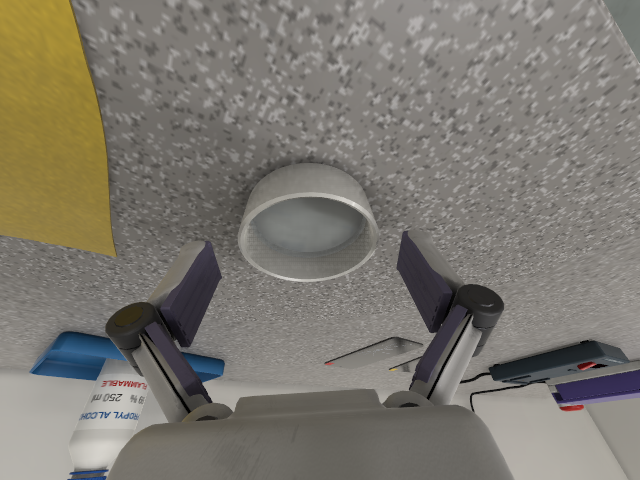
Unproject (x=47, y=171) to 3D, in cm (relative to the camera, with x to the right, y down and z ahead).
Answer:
(-13.5, -3.4, 12.7)

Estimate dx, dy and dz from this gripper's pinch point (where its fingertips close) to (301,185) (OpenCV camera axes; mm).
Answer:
(-2, -32, -21)

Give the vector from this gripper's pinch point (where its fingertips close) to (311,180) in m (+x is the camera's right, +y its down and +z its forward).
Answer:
(0.002, -0.035, -0.019)

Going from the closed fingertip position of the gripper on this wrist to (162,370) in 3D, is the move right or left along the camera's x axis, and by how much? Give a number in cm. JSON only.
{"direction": "left", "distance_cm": 3.9}

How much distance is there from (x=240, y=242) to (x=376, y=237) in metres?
0.072

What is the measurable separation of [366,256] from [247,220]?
0.232 feet

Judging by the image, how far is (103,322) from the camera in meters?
0.268

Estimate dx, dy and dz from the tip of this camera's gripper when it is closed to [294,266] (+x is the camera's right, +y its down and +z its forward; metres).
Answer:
(-0.011, 0.010, 0.035)

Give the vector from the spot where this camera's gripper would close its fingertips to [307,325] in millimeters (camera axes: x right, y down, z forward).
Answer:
(-9, 94, 167)

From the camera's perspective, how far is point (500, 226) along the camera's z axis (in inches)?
7.06

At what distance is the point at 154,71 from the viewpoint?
0.097 metres

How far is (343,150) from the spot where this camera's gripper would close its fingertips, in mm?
56

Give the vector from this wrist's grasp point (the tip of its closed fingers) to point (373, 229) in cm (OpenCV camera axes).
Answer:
(3.4, -1.3, -0.5)

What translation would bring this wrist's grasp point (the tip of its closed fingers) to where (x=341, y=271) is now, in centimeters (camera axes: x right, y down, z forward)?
(2.0, 1.3, 2.8)

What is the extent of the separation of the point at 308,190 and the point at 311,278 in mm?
73

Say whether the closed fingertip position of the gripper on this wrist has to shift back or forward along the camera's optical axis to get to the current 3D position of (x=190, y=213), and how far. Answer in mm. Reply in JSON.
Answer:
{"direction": "forward", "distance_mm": 19}

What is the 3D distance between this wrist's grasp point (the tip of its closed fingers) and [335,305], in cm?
14.4

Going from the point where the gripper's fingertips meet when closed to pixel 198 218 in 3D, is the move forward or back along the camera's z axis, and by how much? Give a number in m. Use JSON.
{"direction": "forward", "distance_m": 0.022}

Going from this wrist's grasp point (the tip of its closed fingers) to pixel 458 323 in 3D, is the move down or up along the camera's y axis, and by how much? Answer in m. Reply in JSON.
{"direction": "down", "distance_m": 0.020}

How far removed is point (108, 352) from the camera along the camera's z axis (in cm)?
29.1
